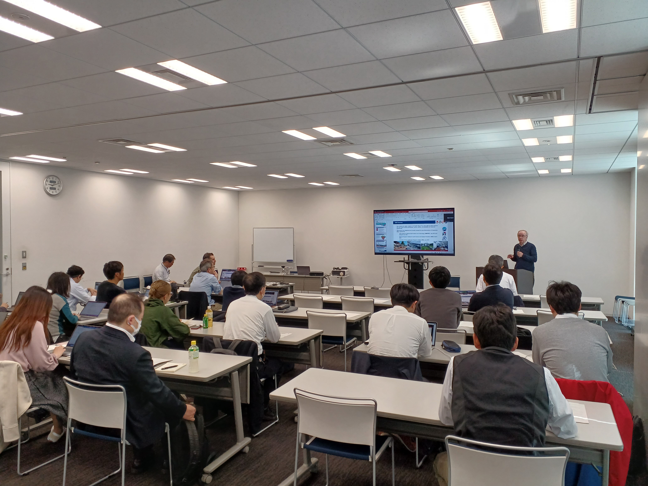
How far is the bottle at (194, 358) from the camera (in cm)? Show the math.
Edges: (193, 340), (193, 372)
Real size ≈ 22.3 cm
Size in pixels = 372 − 340 = 32 px
Focal length ≈ 510 px
Depth = focal length × real size ÷ size in pixels = 510 × 22.3 ÷ 32 = 355.4 cm
